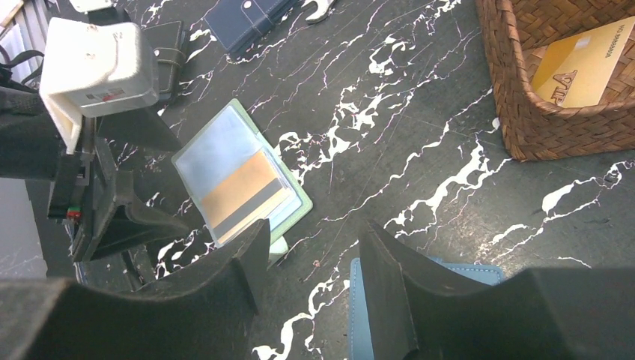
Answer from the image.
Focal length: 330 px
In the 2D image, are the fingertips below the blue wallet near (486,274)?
no
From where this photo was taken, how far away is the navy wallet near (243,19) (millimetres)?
362 millimetres
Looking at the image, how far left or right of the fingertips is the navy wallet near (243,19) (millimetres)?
left 78 millimetres
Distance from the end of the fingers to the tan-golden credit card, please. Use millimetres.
220 millimetres
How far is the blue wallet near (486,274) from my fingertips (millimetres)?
138 millimetres
